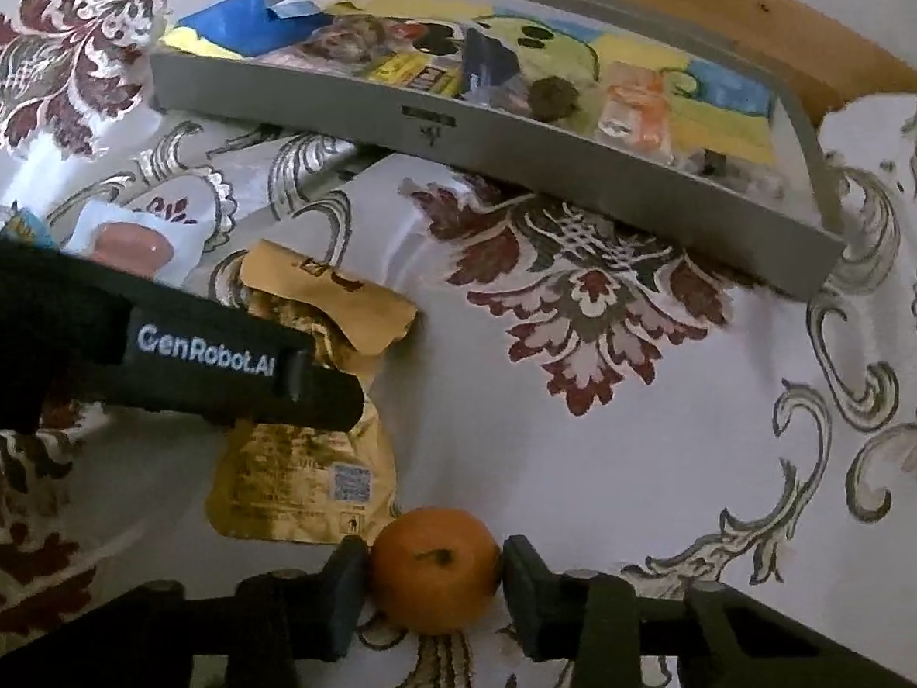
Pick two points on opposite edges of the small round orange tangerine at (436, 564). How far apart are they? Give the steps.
Physical size ~ 3.0 cm
Edges: (436, 507), (436, 635)
Size in the image = 635 - 507 = 128 px
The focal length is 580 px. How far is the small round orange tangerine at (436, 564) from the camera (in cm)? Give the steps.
Depth = focal length * physical size / size in the image = 580 * 3.0 / 128 = 13.6 cm
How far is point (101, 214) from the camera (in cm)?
21.5
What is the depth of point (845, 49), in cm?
28.6
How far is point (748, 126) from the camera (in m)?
0.317
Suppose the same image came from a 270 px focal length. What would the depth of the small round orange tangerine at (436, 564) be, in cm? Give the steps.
Depth = focal length * physical size / size in the image = 270 * 3.0 / 128 = 6.3 cm
